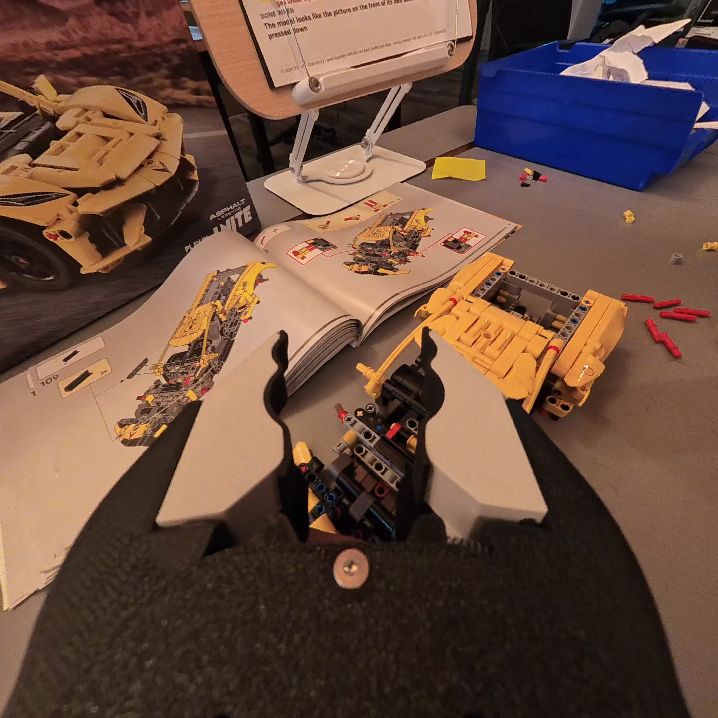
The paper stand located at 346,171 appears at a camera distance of 0.467 m.
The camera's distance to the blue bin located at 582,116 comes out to 0.388 m.
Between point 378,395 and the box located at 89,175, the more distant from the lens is the box located at 89,175.
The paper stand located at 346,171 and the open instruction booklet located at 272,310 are 0.344 m apart.
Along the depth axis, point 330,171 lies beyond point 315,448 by 0.264 m.
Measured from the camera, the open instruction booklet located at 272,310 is 0.240 m away.
